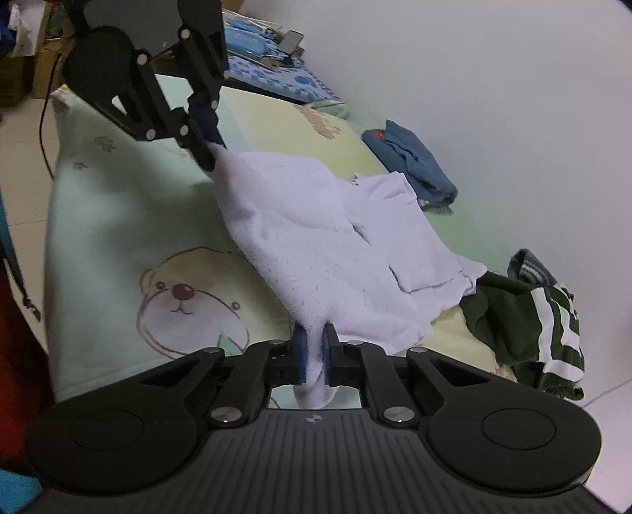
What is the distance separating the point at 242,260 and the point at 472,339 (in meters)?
0.35

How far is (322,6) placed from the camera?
897 mm

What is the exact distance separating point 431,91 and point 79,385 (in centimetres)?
92.9

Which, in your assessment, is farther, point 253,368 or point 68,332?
point 68,332

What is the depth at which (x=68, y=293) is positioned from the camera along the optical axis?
14.4cm

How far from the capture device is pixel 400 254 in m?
0.38

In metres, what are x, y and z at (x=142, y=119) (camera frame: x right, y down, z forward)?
(-0.106, -0.084, 0.144)

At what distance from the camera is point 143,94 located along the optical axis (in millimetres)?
138

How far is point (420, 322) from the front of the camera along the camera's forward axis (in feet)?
1.01

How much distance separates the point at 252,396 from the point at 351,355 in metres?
0.04

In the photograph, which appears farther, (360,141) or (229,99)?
(360,141)

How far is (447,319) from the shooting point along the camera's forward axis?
0.38 m

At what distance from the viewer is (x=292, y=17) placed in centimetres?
102.5

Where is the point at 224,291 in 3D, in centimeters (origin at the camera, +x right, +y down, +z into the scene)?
(-7.0, 2.8, 22.1)

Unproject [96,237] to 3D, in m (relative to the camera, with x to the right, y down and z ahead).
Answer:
(-0.166, -0.013, 0.179)

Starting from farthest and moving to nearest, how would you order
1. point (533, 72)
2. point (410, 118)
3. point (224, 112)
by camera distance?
point (410, 118) > point (533, 72) > point (224, 112)

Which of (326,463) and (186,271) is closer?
(326,463)

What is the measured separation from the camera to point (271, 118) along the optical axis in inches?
18.02

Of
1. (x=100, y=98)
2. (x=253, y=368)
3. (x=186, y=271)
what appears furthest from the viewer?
(x=186, y=271)

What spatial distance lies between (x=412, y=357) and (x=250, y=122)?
425 millimetres

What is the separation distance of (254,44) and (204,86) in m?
0.77

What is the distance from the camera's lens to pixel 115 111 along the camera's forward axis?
0.416ft

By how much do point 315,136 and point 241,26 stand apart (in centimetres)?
82.8
